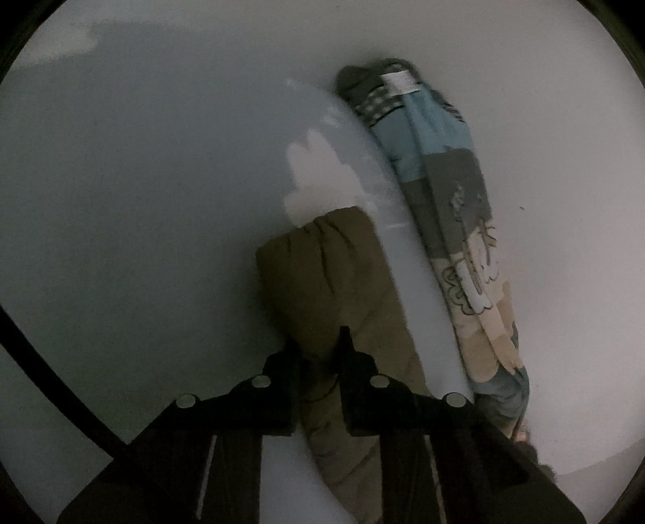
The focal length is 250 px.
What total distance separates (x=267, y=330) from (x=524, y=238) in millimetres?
1017

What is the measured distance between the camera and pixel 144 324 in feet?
0.29

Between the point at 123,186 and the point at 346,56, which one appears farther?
the point at 346,56

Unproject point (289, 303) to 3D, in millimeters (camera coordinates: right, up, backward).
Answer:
(-16, -17, -126)

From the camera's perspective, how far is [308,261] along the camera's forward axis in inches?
5.36

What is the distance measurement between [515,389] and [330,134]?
0.70 meters

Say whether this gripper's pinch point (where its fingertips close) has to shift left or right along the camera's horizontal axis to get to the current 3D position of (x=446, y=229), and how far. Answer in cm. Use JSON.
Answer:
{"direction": "right", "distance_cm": 20.7}

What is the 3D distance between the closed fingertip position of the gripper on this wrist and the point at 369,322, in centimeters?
4.8

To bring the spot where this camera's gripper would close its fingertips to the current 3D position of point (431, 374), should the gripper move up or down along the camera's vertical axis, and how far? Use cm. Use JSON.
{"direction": "down", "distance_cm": 11.2}

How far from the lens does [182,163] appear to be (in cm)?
12.3

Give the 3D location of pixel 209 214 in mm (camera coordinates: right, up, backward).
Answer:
(-63, 31, -130)

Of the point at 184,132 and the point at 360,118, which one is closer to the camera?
the point at 184,132

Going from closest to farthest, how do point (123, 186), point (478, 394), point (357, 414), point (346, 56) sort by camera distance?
point (357, 414), point (123, 186), point (346, 56), point (478, 394)

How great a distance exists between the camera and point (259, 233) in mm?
155

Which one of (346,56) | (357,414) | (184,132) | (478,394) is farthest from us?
(478,394)

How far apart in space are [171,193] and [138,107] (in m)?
0.07

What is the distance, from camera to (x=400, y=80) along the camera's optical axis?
30.4 centimetres

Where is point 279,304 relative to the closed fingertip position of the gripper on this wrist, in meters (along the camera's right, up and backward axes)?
(-0.021, 0.016, 0.001)

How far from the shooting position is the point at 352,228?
0.18m

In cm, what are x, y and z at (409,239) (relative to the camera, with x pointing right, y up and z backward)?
(13.8, 4.6, -36.7)

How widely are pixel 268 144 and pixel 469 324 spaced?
43.6 cm

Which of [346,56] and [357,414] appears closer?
[357,414]

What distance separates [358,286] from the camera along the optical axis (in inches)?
6.32

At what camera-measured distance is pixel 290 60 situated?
0.28 m

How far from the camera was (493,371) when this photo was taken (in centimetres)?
38.1

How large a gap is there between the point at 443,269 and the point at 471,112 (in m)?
0.62

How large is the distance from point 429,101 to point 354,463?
0.49m
